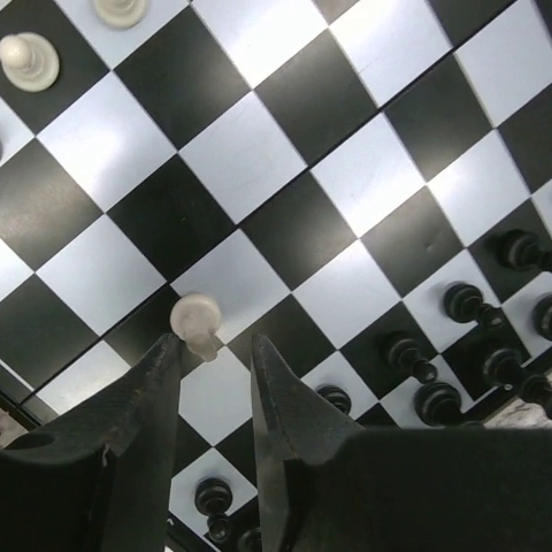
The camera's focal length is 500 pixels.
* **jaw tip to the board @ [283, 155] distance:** 6.9 cm.
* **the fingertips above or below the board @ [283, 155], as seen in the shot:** Below.
